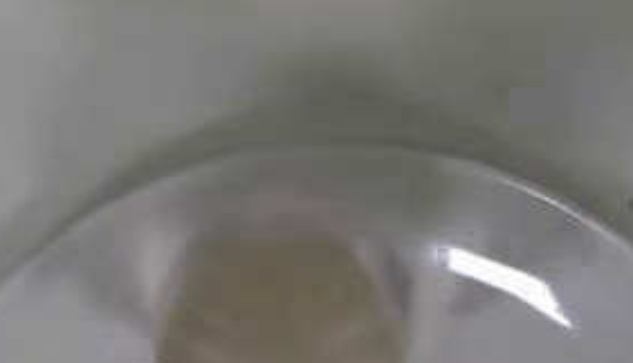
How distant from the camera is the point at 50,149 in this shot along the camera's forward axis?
0.250 m

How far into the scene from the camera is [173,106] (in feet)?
0.842

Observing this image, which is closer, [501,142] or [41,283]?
[41,283]

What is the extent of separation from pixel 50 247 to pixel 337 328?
0.097 meters

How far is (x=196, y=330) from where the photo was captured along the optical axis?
237mm

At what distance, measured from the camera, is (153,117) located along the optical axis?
0.255m

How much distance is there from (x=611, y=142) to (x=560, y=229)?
0.164ft

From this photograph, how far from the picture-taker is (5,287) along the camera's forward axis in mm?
222

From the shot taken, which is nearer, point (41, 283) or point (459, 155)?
point (41, 283)

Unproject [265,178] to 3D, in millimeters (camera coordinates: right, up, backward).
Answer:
(-17, 1, -238)

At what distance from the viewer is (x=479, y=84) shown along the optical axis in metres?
0.270

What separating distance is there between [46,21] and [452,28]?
145 mm

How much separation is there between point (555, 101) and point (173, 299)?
153mm

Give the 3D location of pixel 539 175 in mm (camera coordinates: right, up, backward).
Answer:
(79, 2, -269)

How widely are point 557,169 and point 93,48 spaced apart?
0.171m

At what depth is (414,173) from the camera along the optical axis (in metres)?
0.241

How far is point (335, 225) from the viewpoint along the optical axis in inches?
9.57

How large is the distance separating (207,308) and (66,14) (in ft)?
0.376

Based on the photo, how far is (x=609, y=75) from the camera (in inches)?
10.88

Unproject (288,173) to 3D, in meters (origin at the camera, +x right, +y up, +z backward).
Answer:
(-0.009, 0.002, -0.239)

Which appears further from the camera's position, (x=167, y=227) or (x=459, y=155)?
(x=459, y=155)
